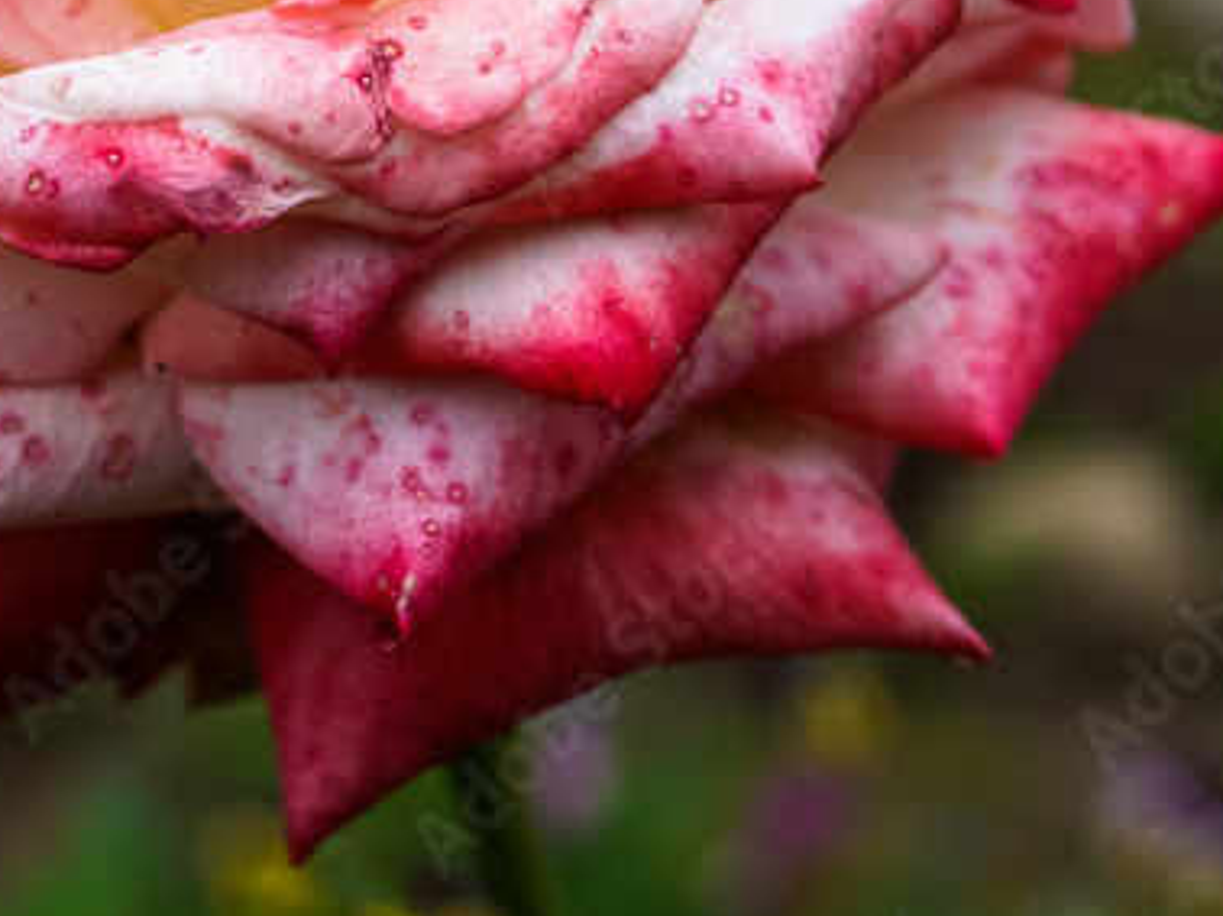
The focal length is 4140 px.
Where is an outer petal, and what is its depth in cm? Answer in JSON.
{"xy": [596, 610], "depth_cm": 22.5}
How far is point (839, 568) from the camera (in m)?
0.228
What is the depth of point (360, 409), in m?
0.220
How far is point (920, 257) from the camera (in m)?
0.232
